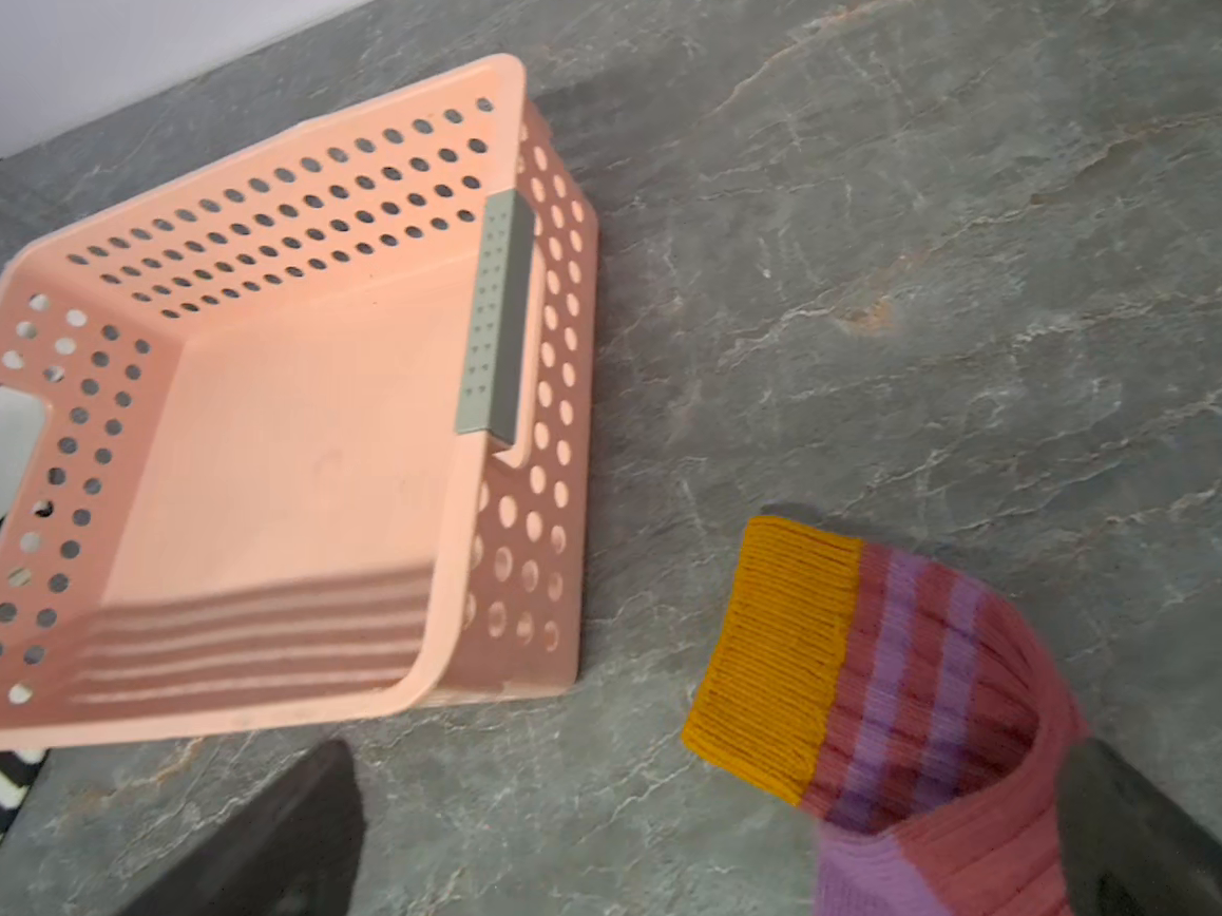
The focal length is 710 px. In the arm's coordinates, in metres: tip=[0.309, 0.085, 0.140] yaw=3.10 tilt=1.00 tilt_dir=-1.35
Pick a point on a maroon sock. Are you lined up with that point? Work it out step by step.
Maroon sock: pixel (946, 751)
Spot straight below the gripper: (869, 787)
Error right in the picture ≈ 0.022 m
Error up in the picture ≈ 0.008 m
Picture right, in the arm's axes = (cos(yaw), sin(yaw)) = (cos(3.10), sin(3.10)) = (-0.999, 0.042)
Picture up, in the arm's axes = (-sin(yaw), cos(yaw)) = (-0.042, -0.999)
Move = error right × picture right + error up × picture up = 0.022 × (-0.999, 0.042) + 0.008 × (-0.042, -0.999) = (-0.022, -0.007) m
Target = tip + move = (0.309, 0.085) + (-0.022, -0.007) = (0.287, 0.078) m
Distance to move = √((-0.022)² + (-0.007)²) = 0.023 m
Lined up (within 0.02 m)? 0.023 ≥ 0.02, so no
